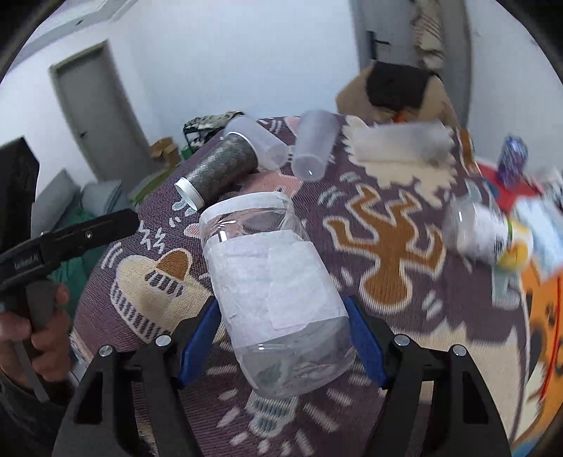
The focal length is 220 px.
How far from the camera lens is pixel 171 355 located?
67 mm

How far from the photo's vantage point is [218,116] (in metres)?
1.679

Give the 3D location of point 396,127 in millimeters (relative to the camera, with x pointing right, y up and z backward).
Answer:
(211, 209, -317)

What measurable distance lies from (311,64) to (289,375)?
5.958 feet

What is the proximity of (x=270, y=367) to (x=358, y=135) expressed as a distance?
1.260ft

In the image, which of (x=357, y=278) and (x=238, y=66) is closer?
(x=357, y=278)

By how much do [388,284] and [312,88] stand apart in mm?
1724

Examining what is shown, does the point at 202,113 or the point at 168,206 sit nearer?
the point at 168,206

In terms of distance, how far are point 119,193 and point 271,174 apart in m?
1.407

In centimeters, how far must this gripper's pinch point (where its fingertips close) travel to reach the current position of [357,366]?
10.5

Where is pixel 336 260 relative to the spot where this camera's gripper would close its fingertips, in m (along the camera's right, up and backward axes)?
(0.062, 0.014, -0.108)

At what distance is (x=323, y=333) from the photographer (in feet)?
0.331

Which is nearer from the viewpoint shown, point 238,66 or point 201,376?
point 201,376

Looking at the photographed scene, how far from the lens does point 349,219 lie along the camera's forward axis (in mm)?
274

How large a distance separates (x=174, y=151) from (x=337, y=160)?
252.5 cm

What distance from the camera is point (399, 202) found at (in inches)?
10.97

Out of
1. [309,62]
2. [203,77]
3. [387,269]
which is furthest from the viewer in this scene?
[203,77]

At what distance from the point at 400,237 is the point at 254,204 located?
198 millimetres

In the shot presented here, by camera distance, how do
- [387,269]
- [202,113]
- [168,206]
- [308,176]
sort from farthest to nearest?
[202,113] → [168,206] → [308,176] → [387,269]

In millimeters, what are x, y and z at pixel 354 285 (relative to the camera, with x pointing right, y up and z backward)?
(76, -46, -214)

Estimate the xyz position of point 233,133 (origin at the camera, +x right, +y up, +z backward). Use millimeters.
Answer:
(-85, 191, -343)

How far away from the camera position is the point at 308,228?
277 millimetres

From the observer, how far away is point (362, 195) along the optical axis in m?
0.301

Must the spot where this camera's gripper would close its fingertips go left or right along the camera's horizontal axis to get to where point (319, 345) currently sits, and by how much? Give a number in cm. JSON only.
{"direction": "right", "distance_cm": 1.8}

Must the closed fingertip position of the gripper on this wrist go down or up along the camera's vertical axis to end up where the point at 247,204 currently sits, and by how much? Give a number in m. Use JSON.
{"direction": "up", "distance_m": 0.059}

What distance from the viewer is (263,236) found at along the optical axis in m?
0.122

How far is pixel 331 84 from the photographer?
130.5cm
